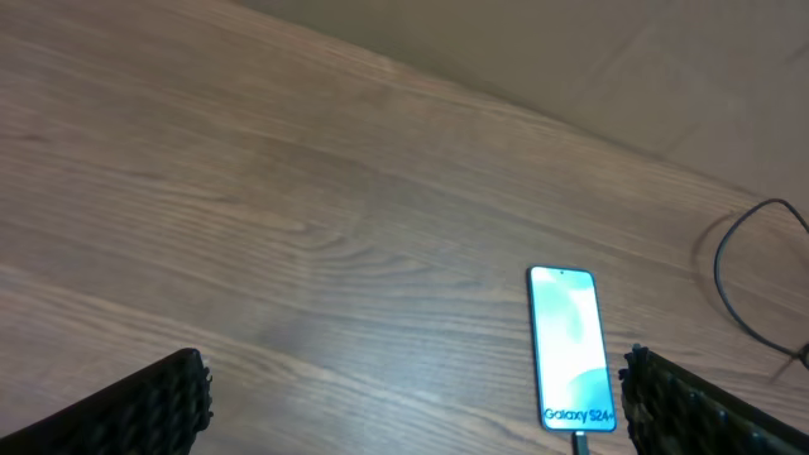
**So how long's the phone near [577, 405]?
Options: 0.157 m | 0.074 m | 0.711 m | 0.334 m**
0.157 m

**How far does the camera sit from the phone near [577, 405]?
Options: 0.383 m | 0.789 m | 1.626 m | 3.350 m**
0.383 m

